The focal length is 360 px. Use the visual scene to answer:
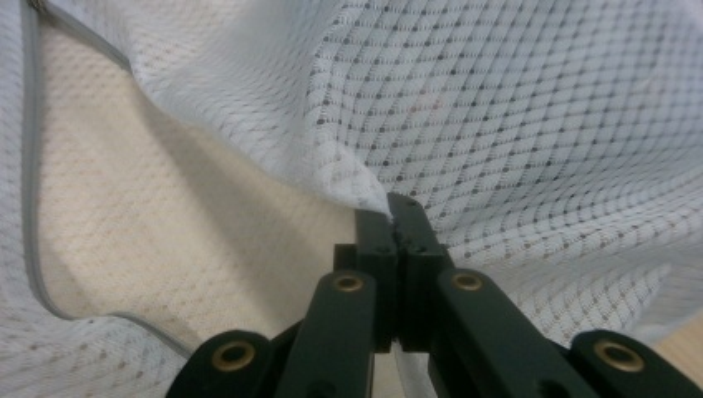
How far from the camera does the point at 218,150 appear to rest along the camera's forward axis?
7.17 inches

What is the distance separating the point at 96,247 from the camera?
15.4 centimetres

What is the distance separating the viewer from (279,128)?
12.1 centimetres

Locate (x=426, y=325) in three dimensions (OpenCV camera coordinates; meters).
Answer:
(0.017, 0.028, 0.080)

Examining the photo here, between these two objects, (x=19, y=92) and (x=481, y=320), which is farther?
(x=19, y=92)

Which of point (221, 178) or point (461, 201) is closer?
point (461, 201)

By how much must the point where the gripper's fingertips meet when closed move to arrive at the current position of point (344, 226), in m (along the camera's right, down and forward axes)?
(-0.012, 0.005, 0.065)

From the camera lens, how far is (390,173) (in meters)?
0.12

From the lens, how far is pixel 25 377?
4.29 inches

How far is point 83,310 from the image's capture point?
0.471ft

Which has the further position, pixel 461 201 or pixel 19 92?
pixel 19 92

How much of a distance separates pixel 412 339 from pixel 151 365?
0.346 ft

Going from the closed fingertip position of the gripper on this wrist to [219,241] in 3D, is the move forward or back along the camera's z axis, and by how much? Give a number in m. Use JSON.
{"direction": "forward", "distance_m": 0.053}

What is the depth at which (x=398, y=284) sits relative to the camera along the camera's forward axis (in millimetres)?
83

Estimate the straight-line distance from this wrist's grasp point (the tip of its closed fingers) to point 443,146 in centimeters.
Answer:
3.4

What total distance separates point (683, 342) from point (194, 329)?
0.815 ft

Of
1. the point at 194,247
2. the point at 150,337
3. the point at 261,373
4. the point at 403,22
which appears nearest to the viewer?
the point at 261,373

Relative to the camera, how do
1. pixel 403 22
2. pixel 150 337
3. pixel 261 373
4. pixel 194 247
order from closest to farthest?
1. pixel 261 373
2. pixel 403 22
3. pixel 150 337
4. pixel 194 247

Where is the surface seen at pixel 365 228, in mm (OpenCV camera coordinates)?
(4, 7, 91)

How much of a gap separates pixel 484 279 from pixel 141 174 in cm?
16.2

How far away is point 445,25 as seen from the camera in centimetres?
10.9

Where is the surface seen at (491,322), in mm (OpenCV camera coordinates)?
(24, 21, 60)

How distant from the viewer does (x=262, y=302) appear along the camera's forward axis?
6.23 inches

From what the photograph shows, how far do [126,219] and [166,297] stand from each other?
1.62 inches

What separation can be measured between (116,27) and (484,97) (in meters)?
0.19

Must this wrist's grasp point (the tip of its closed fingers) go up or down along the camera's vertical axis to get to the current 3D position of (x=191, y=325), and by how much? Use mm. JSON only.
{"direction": "down", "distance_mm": 44}

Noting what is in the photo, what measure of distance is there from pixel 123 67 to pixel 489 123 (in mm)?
188
